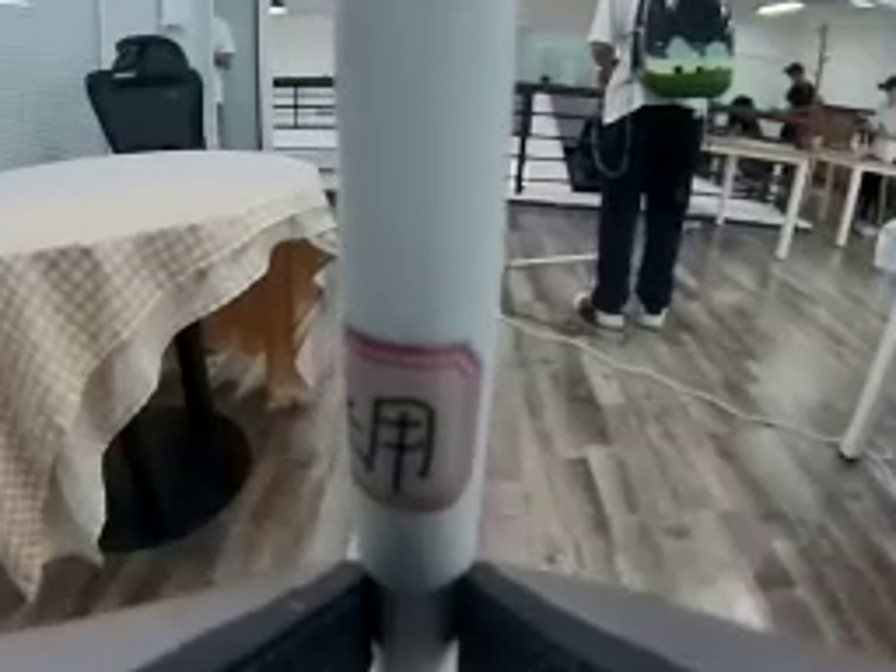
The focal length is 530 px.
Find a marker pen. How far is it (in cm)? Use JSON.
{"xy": [428, 92], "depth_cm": 6.6}
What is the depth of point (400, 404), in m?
0.085
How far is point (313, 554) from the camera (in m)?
1.068
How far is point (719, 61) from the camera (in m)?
1.609
